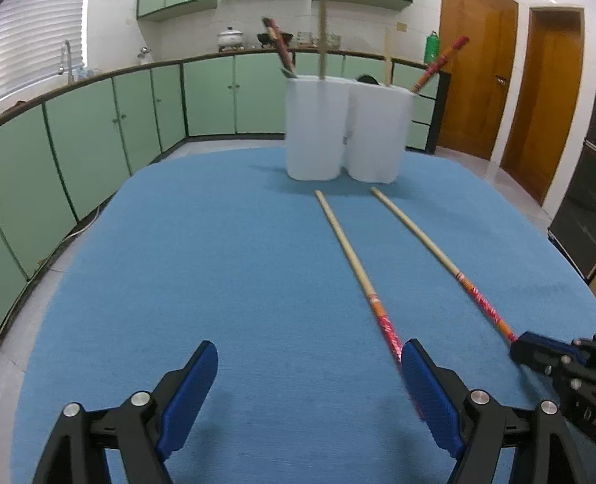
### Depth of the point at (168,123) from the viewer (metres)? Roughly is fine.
Around 1.82 metres.

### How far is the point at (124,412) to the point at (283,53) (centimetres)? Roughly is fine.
Best guess: 35 centimetres.

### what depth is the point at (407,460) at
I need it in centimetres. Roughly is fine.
Roughly 9 centimetres.

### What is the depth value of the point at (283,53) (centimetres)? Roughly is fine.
27 centimetres.

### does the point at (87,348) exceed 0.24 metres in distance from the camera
no

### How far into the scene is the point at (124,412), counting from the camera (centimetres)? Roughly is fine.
Its depth is about 6 centimetres.

